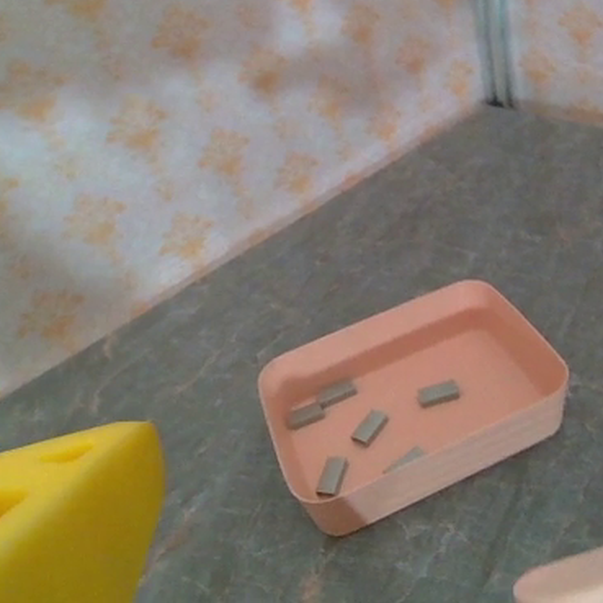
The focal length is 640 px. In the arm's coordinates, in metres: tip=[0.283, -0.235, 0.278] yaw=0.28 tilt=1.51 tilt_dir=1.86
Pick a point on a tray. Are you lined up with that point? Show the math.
Tray: at (435, 474)
Where the gripper would land if lowered straight down: below the image
Offset right in the image ≈ -0.020 m
Offset up in the image ≈ 0.185 m
Image right, in the arm's axes = (cos(yaw), sin(yaw)) = (cos(0.28), sin(0.28)) = (0.961, 0.276)
Image up, in the arm's axes = (-sin(yaw), cos(yaw)) = (-0.276, 0.961)
Move = offset right · image right + offset up · image up = -0.020 · (0.961, 0.276) + 0.185 · (-0.276, 0.961) = (-0.070, 0.172) m
Target = tip + move = (0.283, -0.235) + (-0.070, 0.172) = (0.213, -0.063) m
Distance to move = √((-0.070)² + 0.172²) = 0.186 m
Lined up (within 0.02 m)? 0.186 ≥ 0.02, so no
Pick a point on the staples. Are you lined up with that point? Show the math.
Staples: at (370, 428)
Where the gripper would land if lowered straight down: below the image
Offset right in the image ≈ -0.063 m
Offset up in the image ≈ 0.240 m
Image right, in the arm's axes = (cos(yaw), sin(yaw)) = (cos(0.28), sin(0.28)) = (0.961, 0.276)
Image up, in the arm's axes = (-sin(yaw), cos(yaw)) = (-0.276, 0.961)
Move = offset right · image right + offset up · image up = -0.063 · (0.961, 0.276) + 0.240 · (-0.276, 0.961) = (-0.127, 0.213) m
Target = tip + move = (0.283, -0.235) + (-0.127, 0.213) = (0.156, -0.022) m
Distance to move = √((-0.127)² + 0.213²) = 0.248 m
Lined up (within 0.02 m)? 0.248 ≥ 0.02, so no
